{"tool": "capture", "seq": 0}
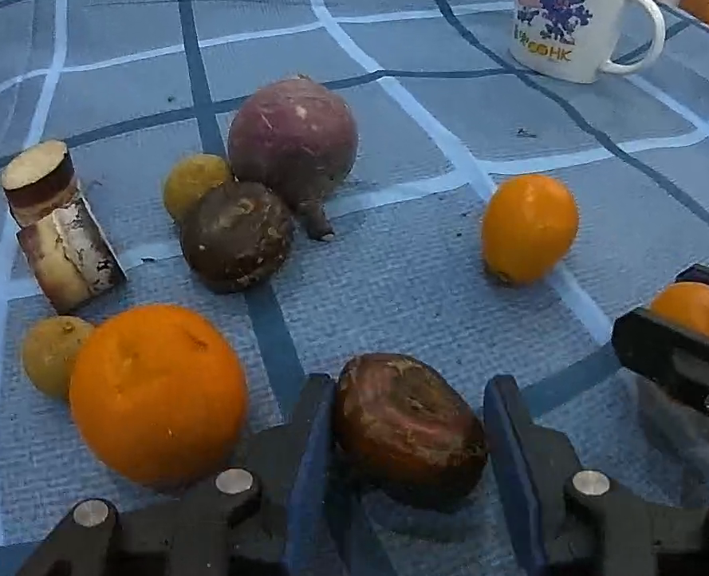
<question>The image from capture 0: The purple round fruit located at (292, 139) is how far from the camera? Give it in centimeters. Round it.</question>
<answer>16 cm</answer>
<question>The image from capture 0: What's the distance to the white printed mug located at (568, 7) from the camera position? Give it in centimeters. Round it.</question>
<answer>26 cm</answer>
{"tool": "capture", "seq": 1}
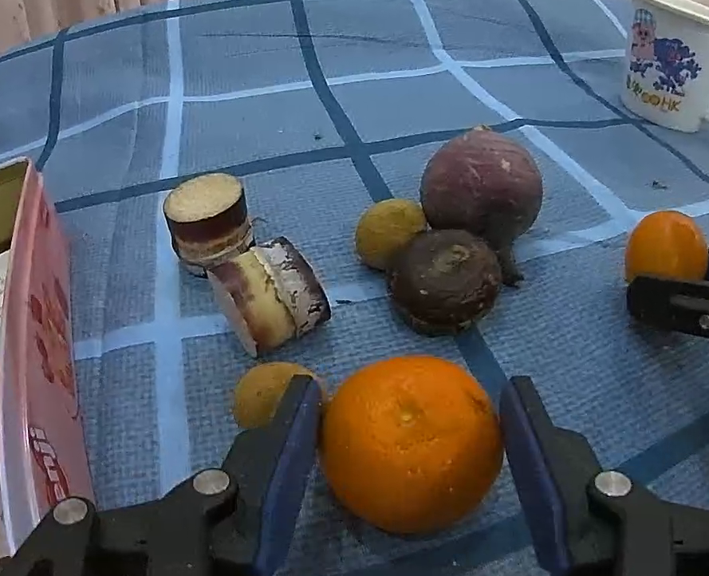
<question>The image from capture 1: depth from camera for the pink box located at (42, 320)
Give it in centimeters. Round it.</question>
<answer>14 cm</answer>
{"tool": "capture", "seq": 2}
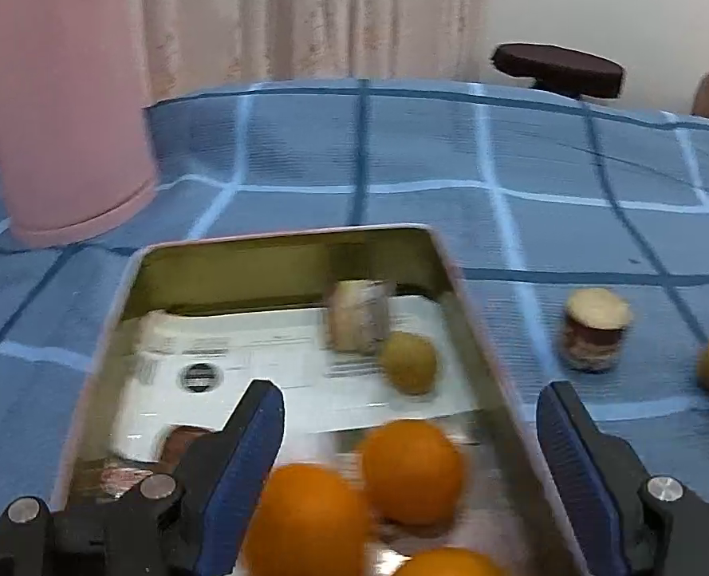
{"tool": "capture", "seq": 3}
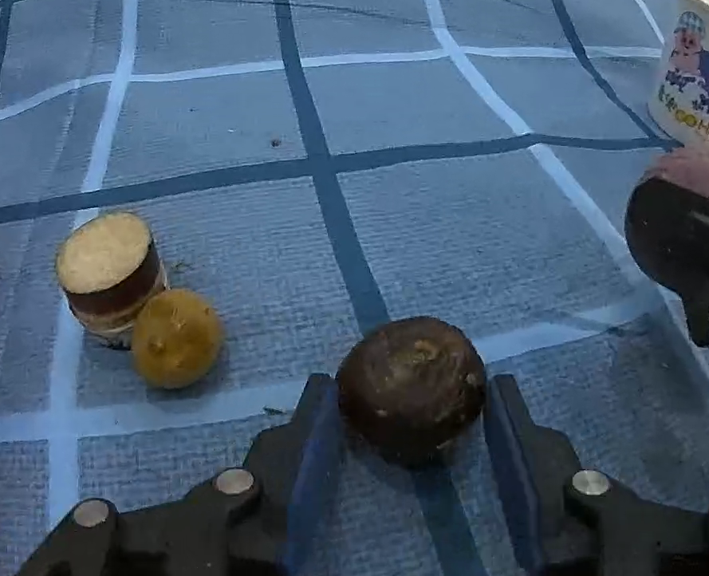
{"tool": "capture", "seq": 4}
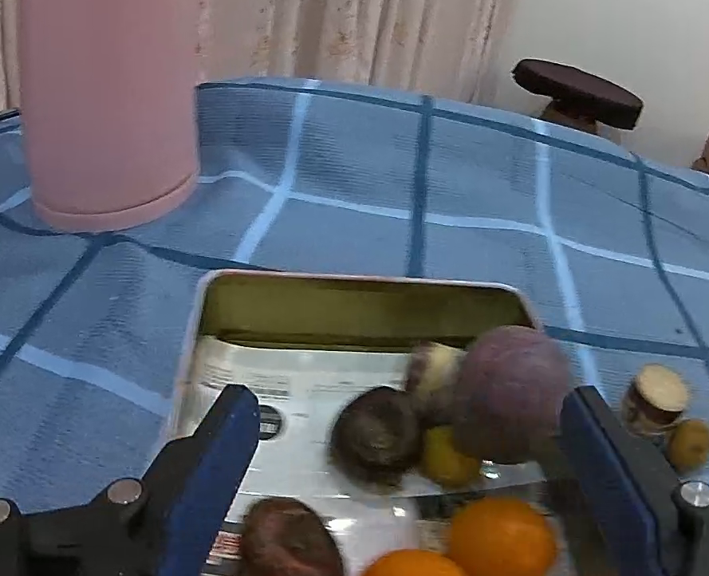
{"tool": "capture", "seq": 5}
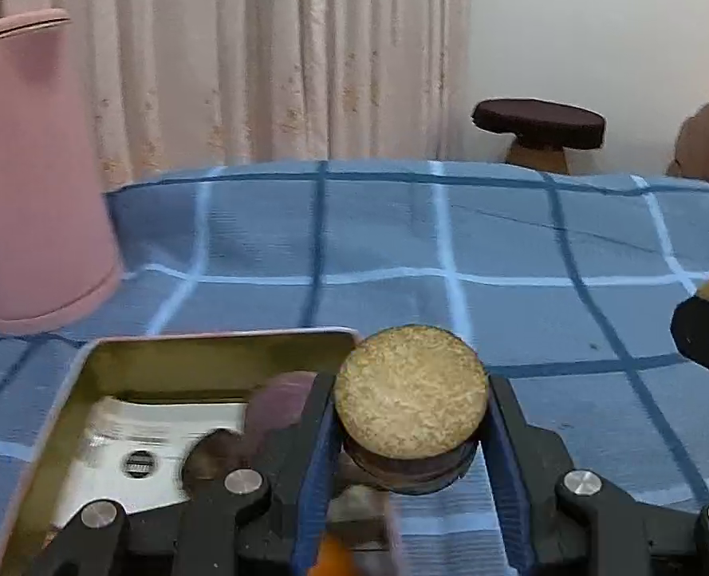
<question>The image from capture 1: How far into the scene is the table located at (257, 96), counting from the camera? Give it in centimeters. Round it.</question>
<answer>31 cm</answer>
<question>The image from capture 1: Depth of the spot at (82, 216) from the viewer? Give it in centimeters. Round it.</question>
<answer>23 cm</answer>
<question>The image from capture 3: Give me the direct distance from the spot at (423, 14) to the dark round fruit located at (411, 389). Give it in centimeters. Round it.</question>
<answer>28 cm</answer>
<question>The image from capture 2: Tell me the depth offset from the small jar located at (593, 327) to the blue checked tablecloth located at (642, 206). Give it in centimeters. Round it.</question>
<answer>14 cm</answer>
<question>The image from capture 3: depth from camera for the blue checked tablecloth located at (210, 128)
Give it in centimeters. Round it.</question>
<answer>22 cm</answer>
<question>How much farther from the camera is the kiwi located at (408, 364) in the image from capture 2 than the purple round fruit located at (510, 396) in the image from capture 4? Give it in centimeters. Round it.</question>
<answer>5 cm</answer>
